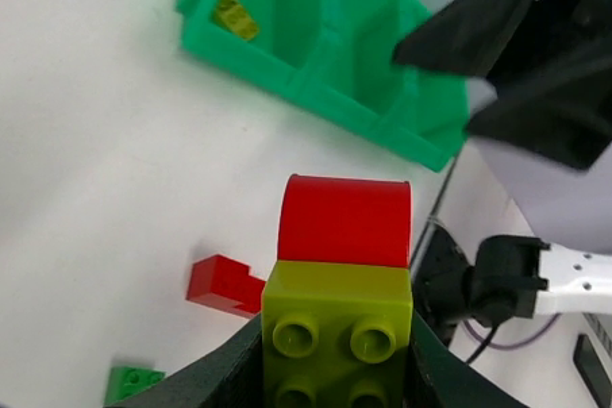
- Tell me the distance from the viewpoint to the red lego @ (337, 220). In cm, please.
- 13.2 cm.
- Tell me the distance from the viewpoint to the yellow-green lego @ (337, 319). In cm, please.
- 11.7 cm.
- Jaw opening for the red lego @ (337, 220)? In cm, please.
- 2.2 cm.
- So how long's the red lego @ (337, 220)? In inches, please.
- 1.3 in.
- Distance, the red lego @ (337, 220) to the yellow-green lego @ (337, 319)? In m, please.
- 0.027 m.
